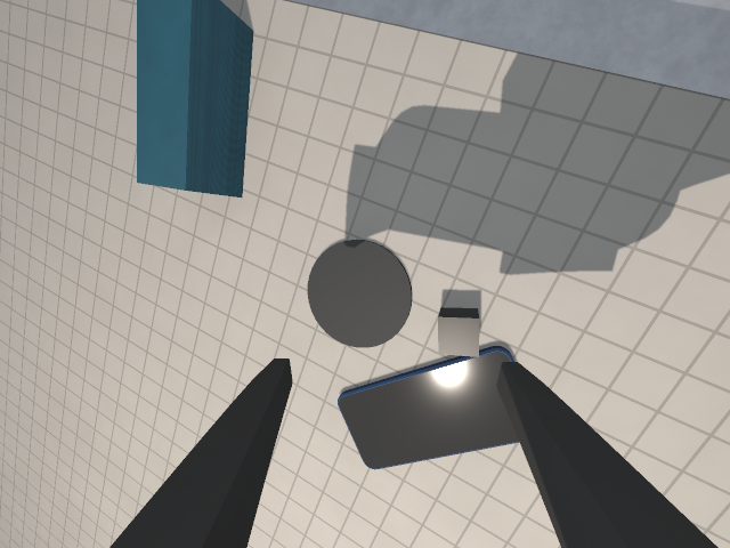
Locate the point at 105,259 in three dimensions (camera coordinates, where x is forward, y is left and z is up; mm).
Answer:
(337, 285, 16)

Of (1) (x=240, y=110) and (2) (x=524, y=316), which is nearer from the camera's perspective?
(2) (x=524, y=316)

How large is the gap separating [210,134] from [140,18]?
0.264 ft

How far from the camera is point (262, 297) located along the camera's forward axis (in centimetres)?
27.9

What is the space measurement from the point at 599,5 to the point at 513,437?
4.022 ft

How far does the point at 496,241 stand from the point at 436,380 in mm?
111

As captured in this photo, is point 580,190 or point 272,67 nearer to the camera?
point 580,190

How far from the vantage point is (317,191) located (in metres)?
0.248

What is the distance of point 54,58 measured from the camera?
31.8 cm

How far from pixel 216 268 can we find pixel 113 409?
0.810 feet

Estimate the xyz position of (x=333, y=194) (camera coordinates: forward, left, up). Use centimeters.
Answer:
(24.4, 2.5, 6.3)

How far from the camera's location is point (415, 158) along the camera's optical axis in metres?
0.220

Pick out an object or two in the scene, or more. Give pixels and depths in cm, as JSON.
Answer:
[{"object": "block", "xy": [459, 331], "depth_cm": 20.3}, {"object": "phone", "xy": [430, 411], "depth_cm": 23.6}, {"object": "coaster", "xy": [359, 293], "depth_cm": 24.5}]

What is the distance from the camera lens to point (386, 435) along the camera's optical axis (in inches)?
9.88

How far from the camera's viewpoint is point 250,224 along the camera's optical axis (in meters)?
0.272

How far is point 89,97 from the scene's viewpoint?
0.310 meters

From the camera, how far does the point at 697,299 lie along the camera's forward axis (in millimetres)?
182

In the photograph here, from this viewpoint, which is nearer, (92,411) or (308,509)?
(308,509)
